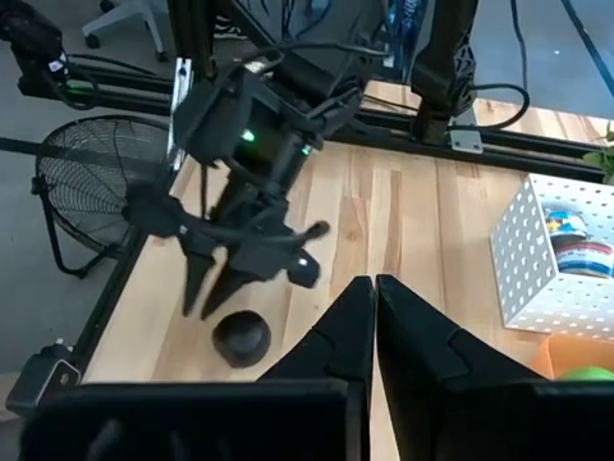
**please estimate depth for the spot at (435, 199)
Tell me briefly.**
602 millimeters from the camera.

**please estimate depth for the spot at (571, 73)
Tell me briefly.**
2515 millimeters from the camera.

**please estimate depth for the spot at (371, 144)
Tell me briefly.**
656 millimeters from the camera.

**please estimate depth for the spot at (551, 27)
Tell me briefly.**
2896 millimeters from the camera.

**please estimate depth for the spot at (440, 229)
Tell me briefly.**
566 millimeters from the camera.

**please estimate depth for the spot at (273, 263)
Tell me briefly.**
355 millimeters from the camera.

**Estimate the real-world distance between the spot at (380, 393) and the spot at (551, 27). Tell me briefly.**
Roughly 3437 millimeters in a straight line.

